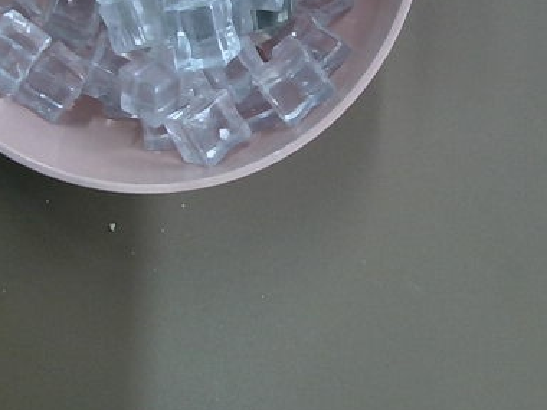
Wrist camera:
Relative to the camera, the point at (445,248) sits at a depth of 34.6 centimetres.
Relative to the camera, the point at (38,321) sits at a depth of 34.9 centimetres.
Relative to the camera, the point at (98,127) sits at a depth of 29.0 centimetres.
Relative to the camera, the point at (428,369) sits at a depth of 35.7 centimetres.
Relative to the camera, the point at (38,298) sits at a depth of 34.7 centimetres.
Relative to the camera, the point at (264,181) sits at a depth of 33.9 centimetres.
